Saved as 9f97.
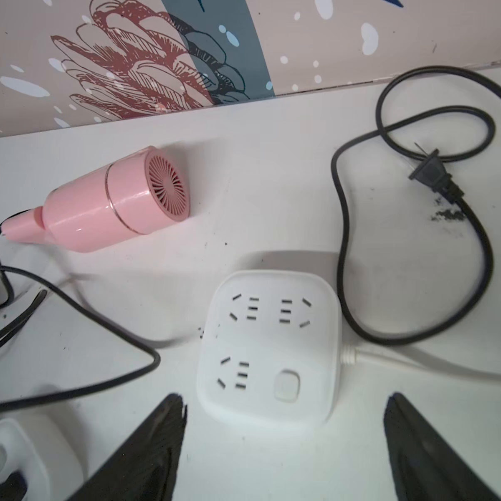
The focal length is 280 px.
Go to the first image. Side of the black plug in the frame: right.
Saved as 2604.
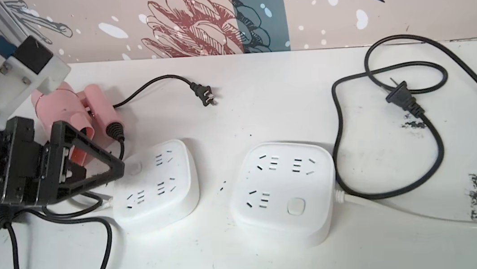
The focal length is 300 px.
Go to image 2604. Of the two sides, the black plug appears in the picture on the right.
